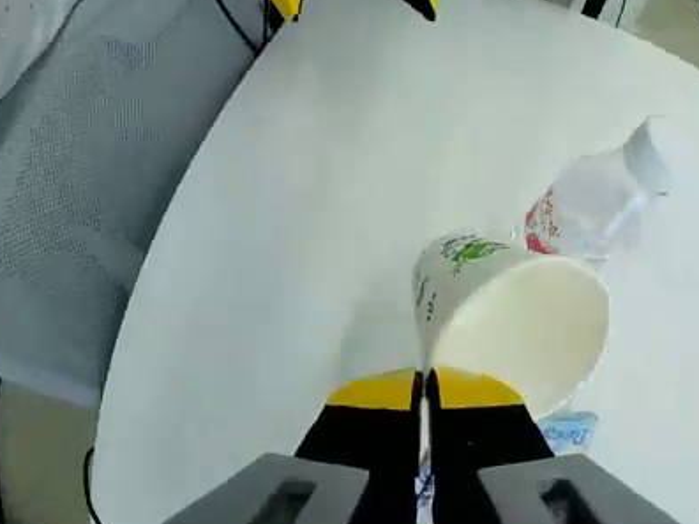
How far back from the lens is pixel x=117, y=163 (inches)? Return JSON.
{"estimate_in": 10.8}
How far back from the lens is pixel x=364, y=247 (inches)? Return JSON.
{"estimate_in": 11.1}
How far back from the lens is pixel x=239, y=410 (inches)? Return JSON.
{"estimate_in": 9.7}
